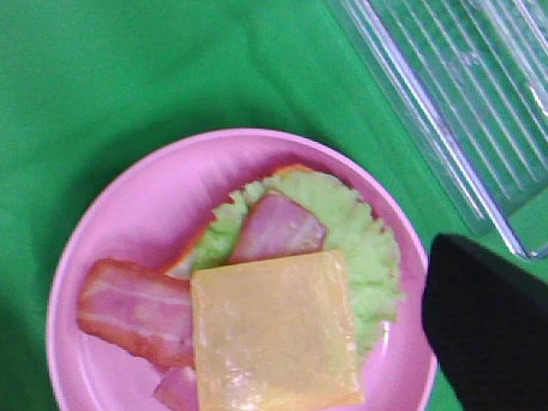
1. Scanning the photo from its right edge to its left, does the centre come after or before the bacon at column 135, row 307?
Before
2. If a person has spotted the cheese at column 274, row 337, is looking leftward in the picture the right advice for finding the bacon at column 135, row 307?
Yes
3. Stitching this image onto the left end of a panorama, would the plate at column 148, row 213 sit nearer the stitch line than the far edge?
No
